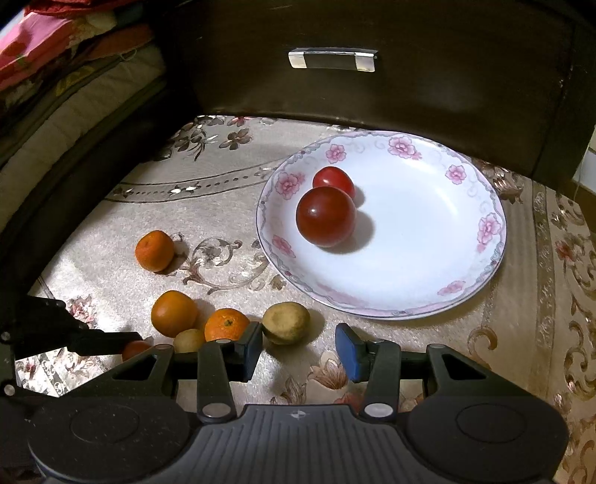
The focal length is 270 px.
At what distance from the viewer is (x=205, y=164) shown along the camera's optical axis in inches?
11.82

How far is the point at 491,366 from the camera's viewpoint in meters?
0.133

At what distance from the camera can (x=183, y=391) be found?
152 mm

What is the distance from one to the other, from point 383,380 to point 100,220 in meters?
0.351

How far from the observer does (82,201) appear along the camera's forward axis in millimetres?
279

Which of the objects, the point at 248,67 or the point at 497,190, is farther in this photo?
the point at 248,67

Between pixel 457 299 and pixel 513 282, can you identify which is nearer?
pixel 457 299

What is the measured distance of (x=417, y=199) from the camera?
0.210m

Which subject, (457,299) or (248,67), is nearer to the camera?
(457,299)

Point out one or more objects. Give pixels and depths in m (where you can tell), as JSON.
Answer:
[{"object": "white floral plate", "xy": [428, 283], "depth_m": 0.163}, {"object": "clear handle", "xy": [332, 60]}, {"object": "yellowish fruit", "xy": [286, 322], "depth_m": 0.144}]

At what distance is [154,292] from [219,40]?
303 millimetres

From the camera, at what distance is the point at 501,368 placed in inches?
5.12

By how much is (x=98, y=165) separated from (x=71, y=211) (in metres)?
0.072

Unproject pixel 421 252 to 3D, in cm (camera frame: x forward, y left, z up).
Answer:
(18.2, -8.6, 0.7)

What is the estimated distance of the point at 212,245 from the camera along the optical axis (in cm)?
22.6

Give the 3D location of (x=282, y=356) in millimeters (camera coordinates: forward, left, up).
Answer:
(165, 10, -58)

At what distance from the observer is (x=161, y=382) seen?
6.1cm

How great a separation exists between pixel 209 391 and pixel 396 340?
12.7cm
